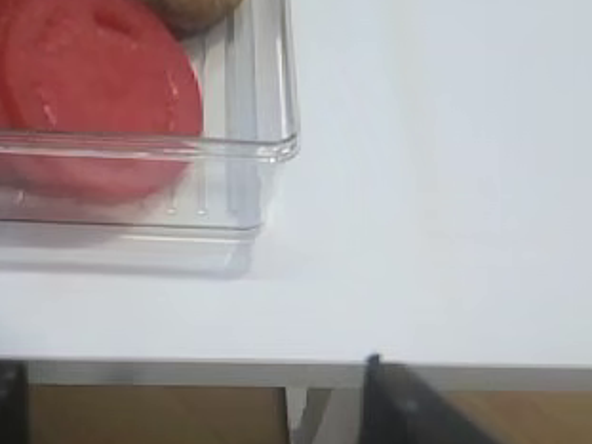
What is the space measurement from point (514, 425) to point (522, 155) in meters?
0.874

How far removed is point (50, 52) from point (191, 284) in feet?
0.303

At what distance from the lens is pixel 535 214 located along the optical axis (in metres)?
0.357

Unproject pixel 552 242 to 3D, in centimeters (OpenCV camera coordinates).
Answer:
(9.2, 0.8, 35.0)

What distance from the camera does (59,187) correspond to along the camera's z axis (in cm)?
30.2

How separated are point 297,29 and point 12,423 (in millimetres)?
316

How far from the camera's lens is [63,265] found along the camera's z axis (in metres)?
0.310

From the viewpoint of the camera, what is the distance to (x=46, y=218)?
31.6 centimetres

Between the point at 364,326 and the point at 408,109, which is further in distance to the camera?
the point at 408,109

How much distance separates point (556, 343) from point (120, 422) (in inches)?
33.51

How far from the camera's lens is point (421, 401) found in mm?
107

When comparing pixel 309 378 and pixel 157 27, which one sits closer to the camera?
pixel 309 378

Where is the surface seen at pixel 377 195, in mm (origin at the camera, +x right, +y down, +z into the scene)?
(30, -10, 351)

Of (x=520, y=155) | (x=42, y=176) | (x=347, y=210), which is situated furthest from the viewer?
(x=520, y=155)

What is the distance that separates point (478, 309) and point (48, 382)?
0.148m

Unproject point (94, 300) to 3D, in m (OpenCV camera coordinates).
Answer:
(-0.067, 0.026, 0.304)

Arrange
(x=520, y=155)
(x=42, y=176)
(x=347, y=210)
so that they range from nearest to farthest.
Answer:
(x=42, y=176) → (x=347, y=210) → (x=520, y=155)

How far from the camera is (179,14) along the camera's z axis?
356mm

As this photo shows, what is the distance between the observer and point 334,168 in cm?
35.6

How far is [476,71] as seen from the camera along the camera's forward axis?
1.316 ft

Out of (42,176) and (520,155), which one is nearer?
(42,176)

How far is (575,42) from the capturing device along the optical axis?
0.421 meters

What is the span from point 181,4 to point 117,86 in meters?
0.048
